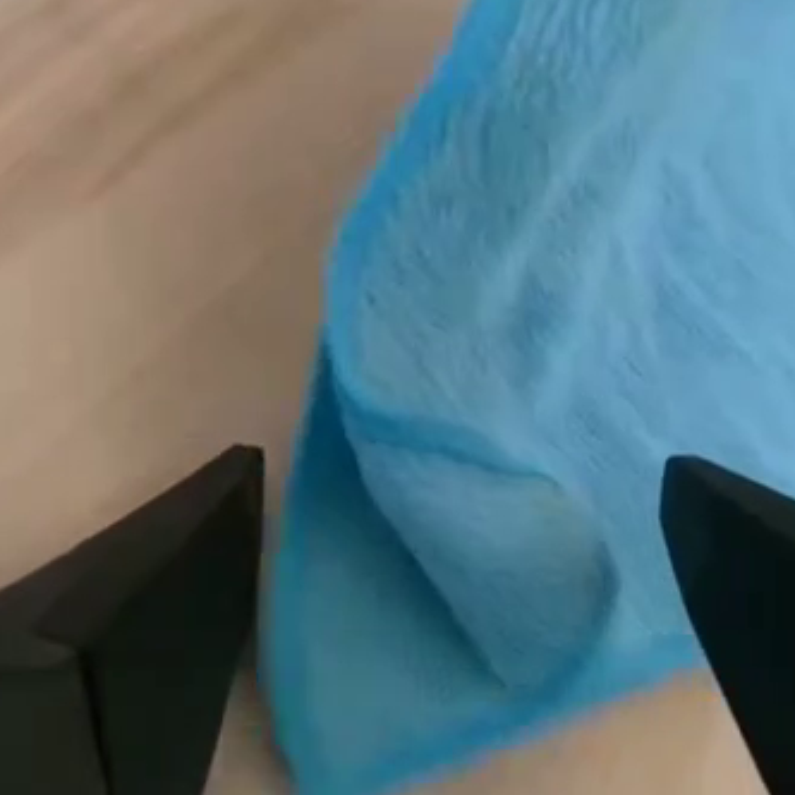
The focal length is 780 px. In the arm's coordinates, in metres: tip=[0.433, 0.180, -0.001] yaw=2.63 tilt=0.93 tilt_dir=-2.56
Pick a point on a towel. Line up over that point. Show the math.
Towel: at (654, 264)
Where the gripper would land: (409, 518)
Offset right in the picture ≈ 0.062 m
Offset up in the picture ≈ 0.063 m
Picture right, in the arm's axes = (cos(yaw), sin(yaw)) = (cos(2.63), sin(2.63)) = (-0.872, 0.490)
Picture up, in the arm's axes = (-sin(yaw), cos(yaw)) = (-0.490, -0.872)
Move = offset right · picture right + offset up · picture up = 0.062 · (-0.872, 0.490) + 0.063 · (-0.490, -0.872) = (-0.085, -0.025) m
New position = tip + move = (0.433, 0.180) + (-0.085, -0.025) = (0.348, 0.155) m
Length of the move = √((-0.085)² + (-0.025)²) = 0.089 m
Lined up before moving (within 0.02 m)? 0.089 ≥ 0.02, so no
